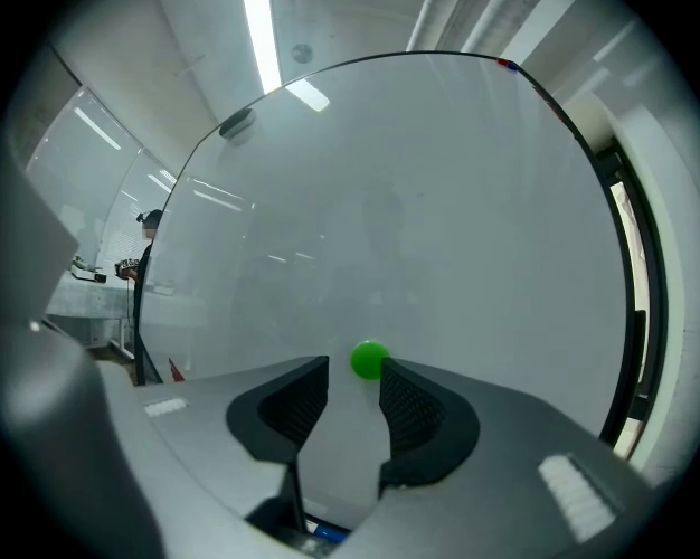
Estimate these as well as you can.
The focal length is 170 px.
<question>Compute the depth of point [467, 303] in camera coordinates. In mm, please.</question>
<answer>112 mm</answer>
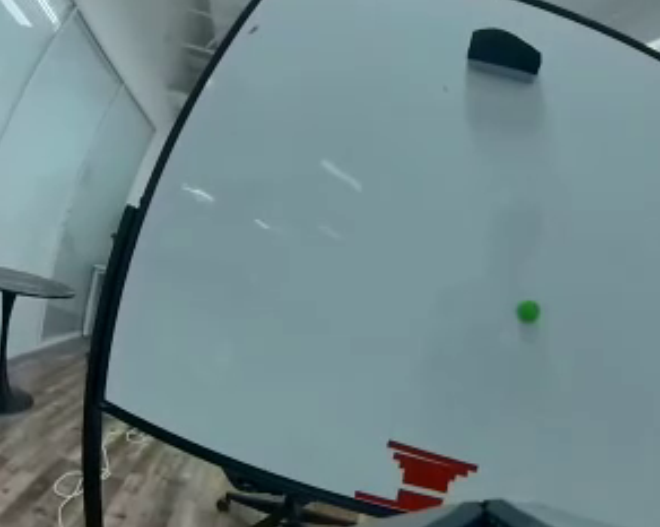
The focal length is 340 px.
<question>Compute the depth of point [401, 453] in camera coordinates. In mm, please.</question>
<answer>421 mm</answer>
